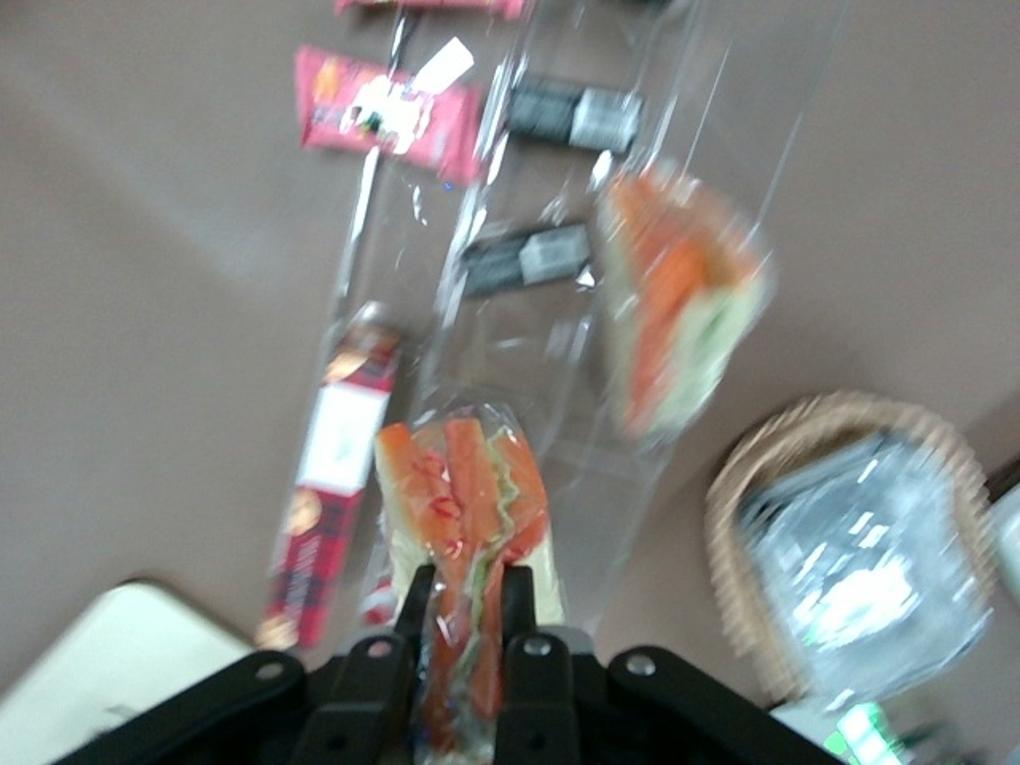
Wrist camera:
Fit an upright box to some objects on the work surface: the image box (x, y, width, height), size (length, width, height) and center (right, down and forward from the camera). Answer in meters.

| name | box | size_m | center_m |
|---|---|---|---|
| round wicker basket | [706, 392, 288, 311] | [0.306, 0.250, 0.075] | [0.284, 0.145, 0.547] |

